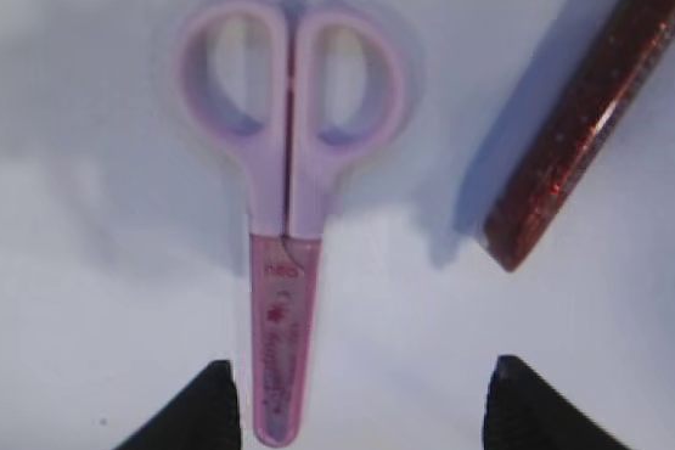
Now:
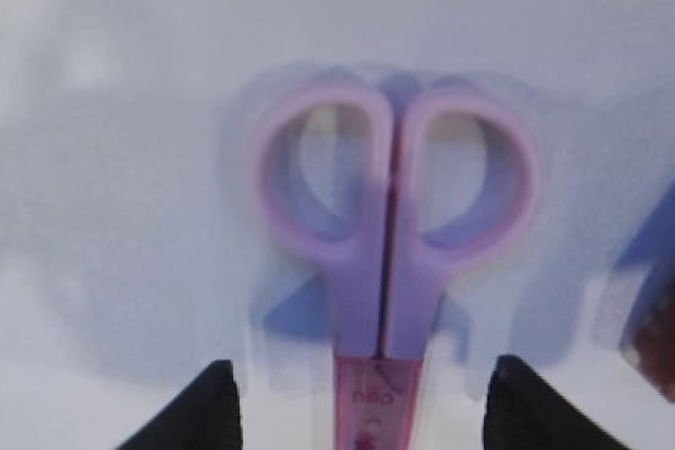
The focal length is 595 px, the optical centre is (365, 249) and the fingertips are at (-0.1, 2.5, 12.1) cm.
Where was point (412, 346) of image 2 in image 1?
[312, 227]
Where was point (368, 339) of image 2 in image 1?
[276, 221]
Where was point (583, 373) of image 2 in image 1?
[447, 257]
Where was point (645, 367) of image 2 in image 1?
[491, 248]
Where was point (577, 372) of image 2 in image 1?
[440, 255]
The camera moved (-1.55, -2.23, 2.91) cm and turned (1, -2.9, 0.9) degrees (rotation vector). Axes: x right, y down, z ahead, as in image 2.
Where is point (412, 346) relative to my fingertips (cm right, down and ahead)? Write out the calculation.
Same point in image 1: (312, 227)
Lens distortion: small
Corrected for the turn = (312, 227) rotated by (-1, 2.9, -0.9) degrees = (342, 238)
Parallax in y = 238 - 346 = -108 px
Pixels from centre = 238 - 249 = -11 px
Depth = (focal length * move down - pixels from centre * move ahead) / parallax = (595 * (-2.23) - (-11) * 2.91) / (-108) = (-1326.85 - (-32.01)) / (-108) = -1294.84 / (-108) = 12.0 cm
Right of the camera = (x - centre x) * depth / focal length = (412 - 365) * 12.0 / 595 = 0.9 cm
Down from the camera = (y - centre y) * depth / focal length = (346 - 249) * 12.0 / 595 = 2.0 cm
Offset = (right, down, depth) - fingertips = (0.9, 2.0, 12.0) - (-0.1, 2.5, 12.1) = (1.0, -0.5, -0.1) cm
Is that point where the fingertips would close? yes
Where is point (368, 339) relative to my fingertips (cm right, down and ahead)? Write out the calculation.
Same point in image 1: (276, 221)
Lens distortion: small
Corrected for the turn = (276, 221) rotated by (-1, 2.9, -0.9) degrees = (306, 233)
Parallax in y = 233 - 339 = -106 px
Pixels from centre = 233 - 249 = -16 px
Depth = (focal length * move down - pixels from centre * move ahead) / parallax = (595 * (-2.23) - (-16) * 2.91) / (-106) = (-1326.85 - (-46.56)) / (-106) = -1280.29 / (-106) = 12.1 cm
Right of the camera = (x - centre x) * depth / focal length = (368 - 365) * 12.1 / 595 = 0.1 cm
Down from the camera = (y - centre y) * depth / focal length = (339 - 249) * 12.1 / 595 = 1.8 cm
Offset = (right, down, depth) - fingertips = (0.1, 1.8, 12.1) - (-0.1, 2.5, 12.1) = (0.2, -0.7, 0.0) cm
Is that point where the fingertips would close? yes
